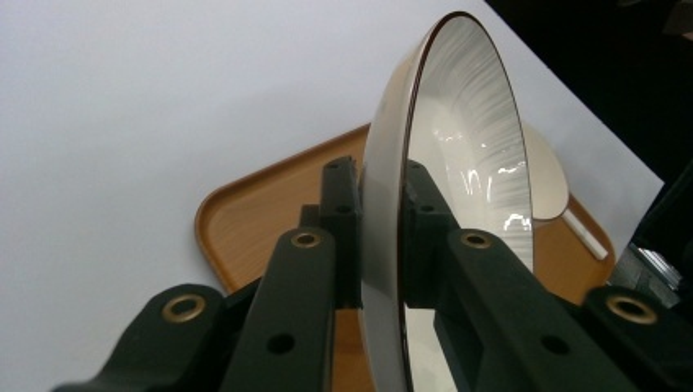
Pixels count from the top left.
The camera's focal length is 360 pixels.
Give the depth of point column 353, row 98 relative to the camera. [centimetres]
36.6 cm

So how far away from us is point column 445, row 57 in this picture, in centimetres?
14.6 cm

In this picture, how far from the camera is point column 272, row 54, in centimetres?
35.2 cm

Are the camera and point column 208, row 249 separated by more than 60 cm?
no

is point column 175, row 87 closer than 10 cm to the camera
no

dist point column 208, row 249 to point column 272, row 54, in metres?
0.212 m

